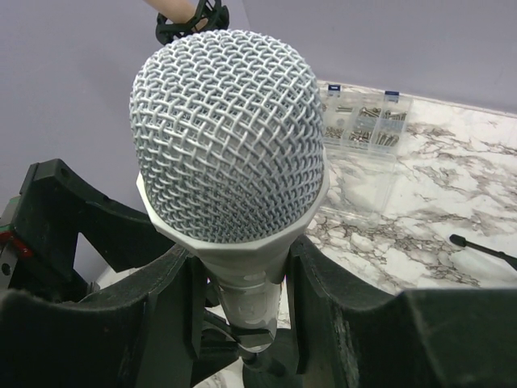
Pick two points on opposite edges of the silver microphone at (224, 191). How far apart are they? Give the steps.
Physical size ≈ 4.6 cm
Opposite edges: (143, 199), (328, 182)
Size in pixels = sqrt((328 - 143)^2 + (199 - 182)^2) = 186 px
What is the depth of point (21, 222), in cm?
16.2
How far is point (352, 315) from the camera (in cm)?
4.2
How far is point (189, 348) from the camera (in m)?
0.097
